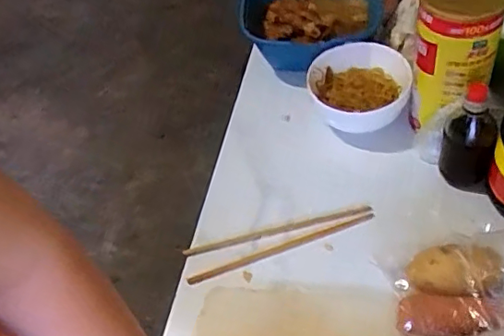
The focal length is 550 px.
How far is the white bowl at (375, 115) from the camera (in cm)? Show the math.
Edges: (306, 85), (412, 85)
Real size ≈ 15.0 cm
Apparent size = 412 − 306 = 106 px
Distance from the camera = focal length × real size / apparent size = 550 × 15.0 / 106 = 77.8 cm
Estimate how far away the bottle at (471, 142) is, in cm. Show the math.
Edges: (481, 82), (456, 189)
Real size ≈ 13.5 cm
Apparent size = √((481 − 456)² + (189 − 82)²) = 110 px
Distance from the camera = focal length × real size / apparent size = 550 × 13.5 / 110 = 67.5 cm
